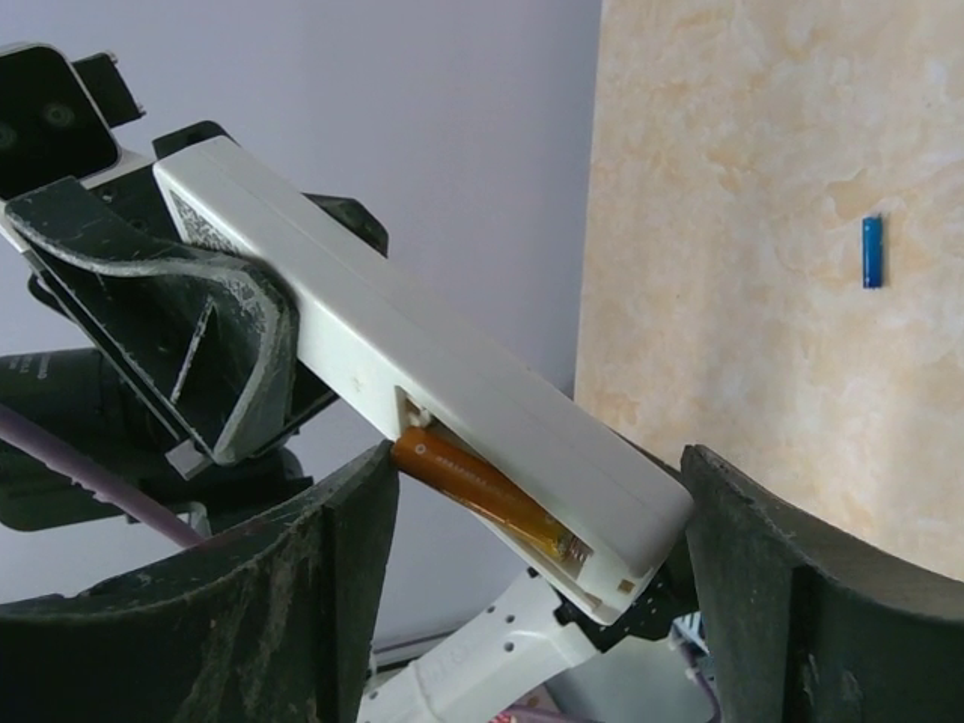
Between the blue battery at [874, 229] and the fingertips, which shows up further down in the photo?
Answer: The fingertips
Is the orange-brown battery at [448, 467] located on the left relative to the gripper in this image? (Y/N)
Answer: Y
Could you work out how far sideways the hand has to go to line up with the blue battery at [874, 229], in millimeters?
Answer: Right: 196 mm
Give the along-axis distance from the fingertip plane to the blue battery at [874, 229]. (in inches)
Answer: 9 in
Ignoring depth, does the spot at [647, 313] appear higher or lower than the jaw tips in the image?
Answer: Higher
